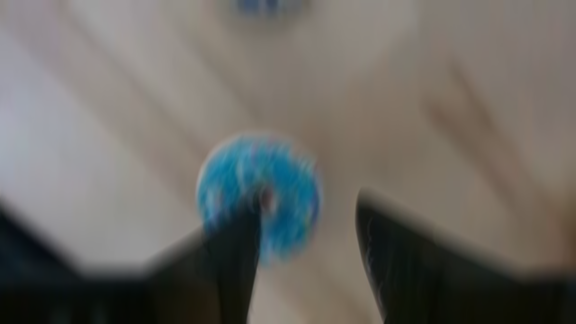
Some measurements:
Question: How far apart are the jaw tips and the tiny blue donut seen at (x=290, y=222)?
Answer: 0.010 m.

